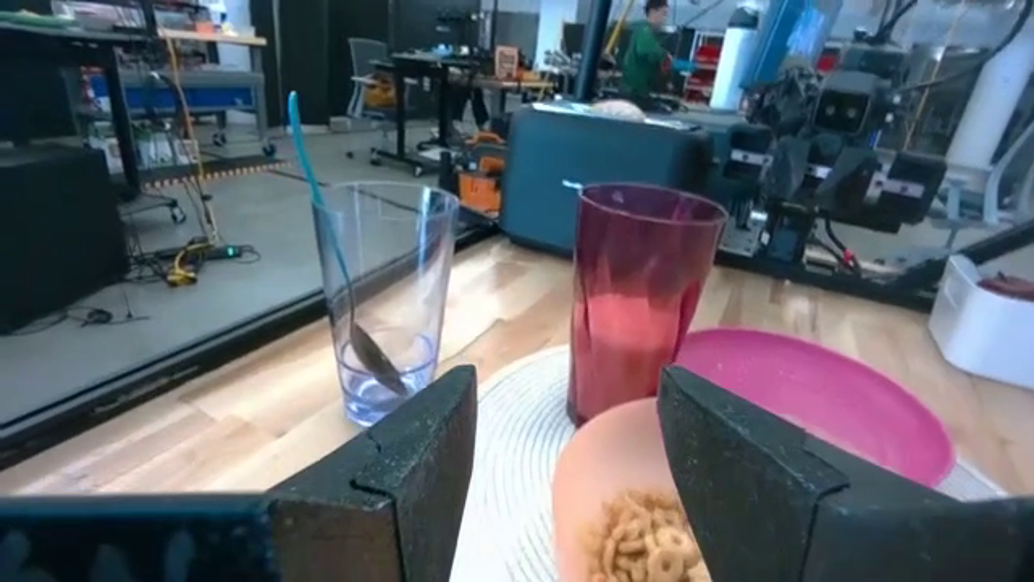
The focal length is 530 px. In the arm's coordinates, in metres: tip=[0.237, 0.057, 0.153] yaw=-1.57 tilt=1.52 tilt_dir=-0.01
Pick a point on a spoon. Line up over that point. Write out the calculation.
Spoon: at (377, 361)
Going straight down, the gripper lands: below the image
Offset right in the image ≈ -0.087 m
Offset up in the image ≈ 0.189 m
Image right, in the arm's axes = (cos(yaw), sin(yaw)) = (cos(-1.57), sin(-1.57)) = (0.001, -1.000)
Image up, in the arm's axes = (-sin(yaw), cos(yaw)) = (1.000, 0.001)
Move = offset right × image right + offset up × image up = -0.087 × (0.001, -1.000) + 0.189 × (1.000, 0.001) = (0.189, 0.087) m
Target = tip + move = (0.237, 0.057) + (0.189, 0.087) = (0.426, 0.144) m
Distance to move = √(0.189² + 0.087²) = 0.208 m
Lined up before the move (within 0.02 m)? 0.208 ≥ 0.02, so no
